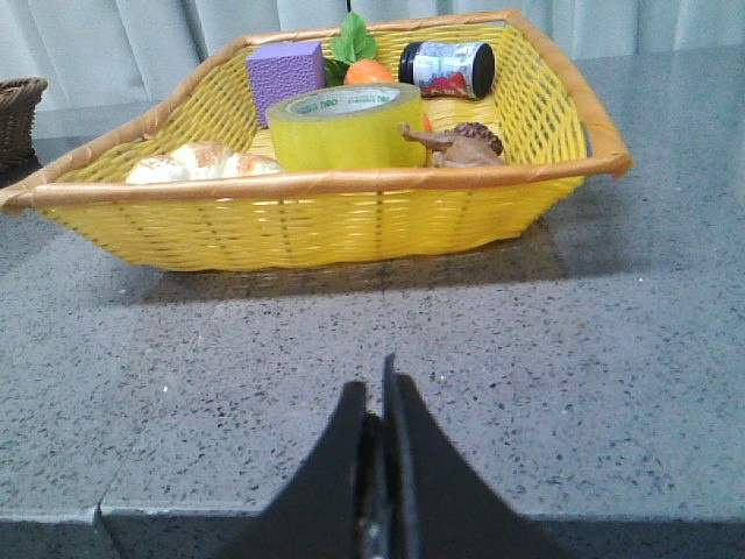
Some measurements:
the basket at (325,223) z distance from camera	11 inches.
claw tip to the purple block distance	17 inches.
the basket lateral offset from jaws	1 inch left.
